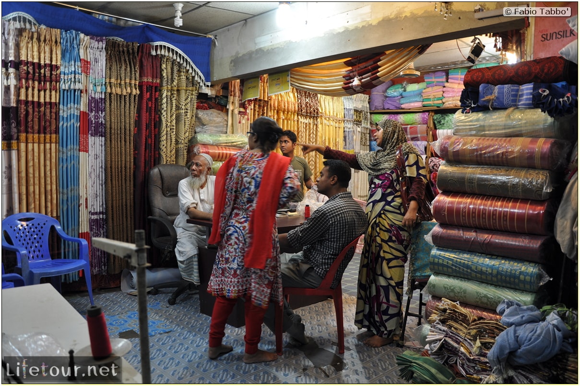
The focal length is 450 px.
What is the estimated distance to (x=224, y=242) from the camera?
111 inches

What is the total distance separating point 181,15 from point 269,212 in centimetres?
268

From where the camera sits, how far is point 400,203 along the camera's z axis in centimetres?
318

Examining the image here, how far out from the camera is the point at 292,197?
2713mm

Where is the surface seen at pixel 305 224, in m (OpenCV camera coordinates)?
(0.10, 0.21, 2.95)

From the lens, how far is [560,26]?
241 centimetres

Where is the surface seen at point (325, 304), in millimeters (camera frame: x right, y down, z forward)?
(327, 1045, 4152)

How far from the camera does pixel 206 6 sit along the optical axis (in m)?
4.28

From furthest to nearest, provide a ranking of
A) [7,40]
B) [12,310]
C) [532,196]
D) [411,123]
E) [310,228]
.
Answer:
1. [411,123]
2. [7,40]
3. [310,228]
4. [532,196]
5. [12,310]

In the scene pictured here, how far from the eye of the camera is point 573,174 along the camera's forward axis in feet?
7.64

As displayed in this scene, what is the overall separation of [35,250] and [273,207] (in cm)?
251

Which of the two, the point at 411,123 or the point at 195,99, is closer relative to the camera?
the point at 195,99

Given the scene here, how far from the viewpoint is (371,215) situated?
10.7ft

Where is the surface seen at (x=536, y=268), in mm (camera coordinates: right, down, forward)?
(1308, 402, 2367)

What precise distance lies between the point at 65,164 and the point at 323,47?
267 centimetres

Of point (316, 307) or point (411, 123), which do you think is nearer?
point (316, 307)

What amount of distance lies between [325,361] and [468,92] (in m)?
1.93

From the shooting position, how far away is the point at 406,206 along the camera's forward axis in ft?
10.4

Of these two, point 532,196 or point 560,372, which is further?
point 532,196

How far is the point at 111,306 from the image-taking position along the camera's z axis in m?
4.04

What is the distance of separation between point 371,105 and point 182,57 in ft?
12.4

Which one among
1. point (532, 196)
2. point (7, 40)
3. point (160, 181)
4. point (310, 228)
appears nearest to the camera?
point (532, 196)

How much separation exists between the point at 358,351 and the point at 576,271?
4.76ft
